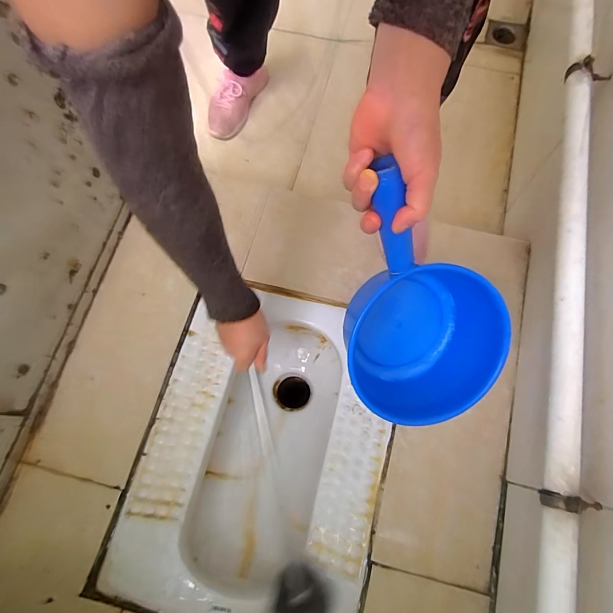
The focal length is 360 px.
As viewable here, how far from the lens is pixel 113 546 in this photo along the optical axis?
562 millimetres

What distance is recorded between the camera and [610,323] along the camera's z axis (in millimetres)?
384

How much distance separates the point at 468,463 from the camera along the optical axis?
54.3cm

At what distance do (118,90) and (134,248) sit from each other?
52.6 centimetres

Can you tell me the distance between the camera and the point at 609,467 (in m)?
0.330

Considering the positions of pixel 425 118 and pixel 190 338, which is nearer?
pixel 425 118

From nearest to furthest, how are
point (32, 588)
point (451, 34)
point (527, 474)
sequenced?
point (451, 34) < point (527, 474) < point (32, 588)

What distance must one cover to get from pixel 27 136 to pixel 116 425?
0.445 meters

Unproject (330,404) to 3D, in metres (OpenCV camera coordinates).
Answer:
(0.052, 0.202, 0.715)

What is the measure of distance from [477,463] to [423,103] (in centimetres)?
52.3

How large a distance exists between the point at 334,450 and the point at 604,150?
0.598 m

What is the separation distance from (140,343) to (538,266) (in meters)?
0.728

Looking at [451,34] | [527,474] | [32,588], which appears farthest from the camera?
[32,588]

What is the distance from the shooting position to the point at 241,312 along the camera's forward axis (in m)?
0.478

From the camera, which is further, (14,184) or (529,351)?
(529,351)

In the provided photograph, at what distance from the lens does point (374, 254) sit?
2.281ft

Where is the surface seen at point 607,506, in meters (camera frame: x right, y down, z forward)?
(0.299, 0.198, 0.322)

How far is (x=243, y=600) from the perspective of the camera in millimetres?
511

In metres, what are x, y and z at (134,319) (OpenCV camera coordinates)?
(-0.313, 0.028, 0.690)

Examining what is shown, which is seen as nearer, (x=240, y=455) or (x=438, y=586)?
(x=438, y=586)

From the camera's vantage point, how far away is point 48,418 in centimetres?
62.9

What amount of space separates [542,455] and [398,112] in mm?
480

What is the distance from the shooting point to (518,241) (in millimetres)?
660
